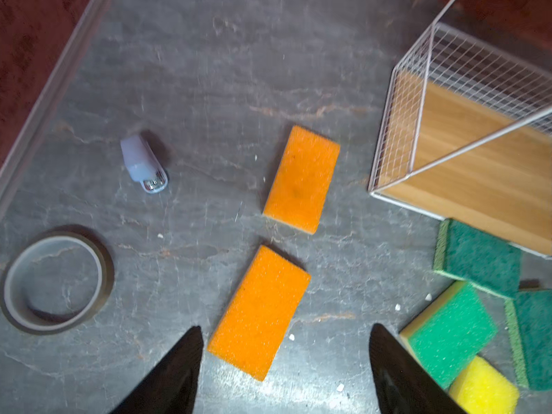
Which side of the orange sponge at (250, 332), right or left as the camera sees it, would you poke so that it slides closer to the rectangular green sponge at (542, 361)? left
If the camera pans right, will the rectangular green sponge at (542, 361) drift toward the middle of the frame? yes
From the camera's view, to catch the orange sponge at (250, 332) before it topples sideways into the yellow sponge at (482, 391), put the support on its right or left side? right
